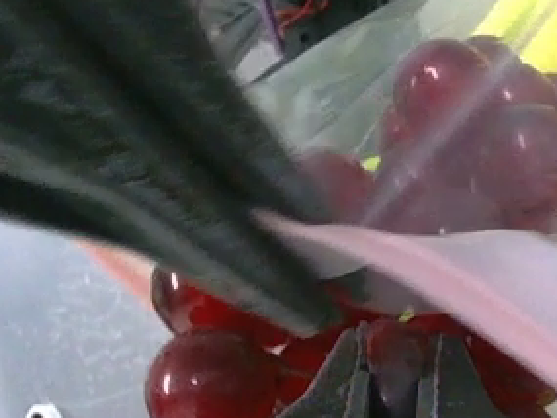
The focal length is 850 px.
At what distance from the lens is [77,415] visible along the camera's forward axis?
2.159 ft

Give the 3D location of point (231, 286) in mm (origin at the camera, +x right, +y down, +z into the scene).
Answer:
(-5, 10, 109)

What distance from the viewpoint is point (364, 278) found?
0.118 m

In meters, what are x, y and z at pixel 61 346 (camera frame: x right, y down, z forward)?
(-0.158, 0.104, 0.674)

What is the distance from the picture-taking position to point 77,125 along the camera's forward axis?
0.286ft

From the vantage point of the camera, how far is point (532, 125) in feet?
0.498

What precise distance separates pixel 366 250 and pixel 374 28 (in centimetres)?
36.9

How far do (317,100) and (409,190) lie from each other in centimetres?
34.5

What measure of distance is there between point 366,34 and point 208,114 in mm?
378

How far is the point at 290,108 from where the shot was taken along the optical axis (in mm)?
498

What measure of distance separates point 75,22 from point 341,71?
1.298 ft

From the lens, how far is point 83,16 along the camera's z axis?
8.5cm

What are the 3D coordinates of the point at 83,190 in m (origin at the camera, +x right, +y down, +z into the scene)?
(-0.020, -0.002, 0.095)

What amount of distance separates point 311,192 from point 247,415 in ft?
0.150

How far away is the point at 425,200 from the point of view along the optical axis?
5.63 inches

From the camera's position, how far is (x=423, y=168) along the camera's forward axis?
0.481 feet

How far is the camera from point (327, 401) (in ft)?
0.353
